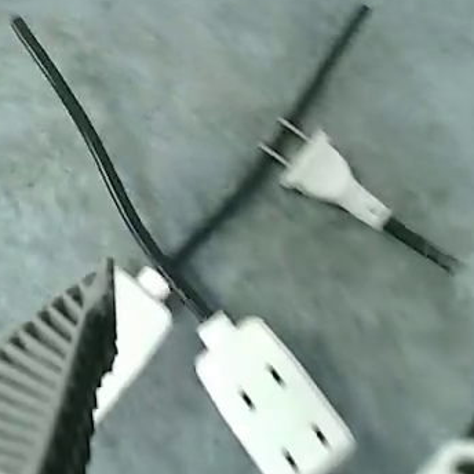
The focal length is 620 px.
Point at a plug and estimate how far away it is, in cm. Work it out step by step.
Location: (292, 434)
Edge pixels: (229, 427), (304, 370)
Size in pixels = √((304 - 229)² + (427 - 370)²) = 94 px
Actual size ≈ 2.9 cm
Depth = focal length · actual size / size in pixels = 620 · 2.9 / 94 = 19.1 cm
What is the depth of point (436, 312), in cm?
22.2
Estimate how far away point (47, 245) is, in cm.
23.1
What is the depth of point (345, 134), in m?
0.241
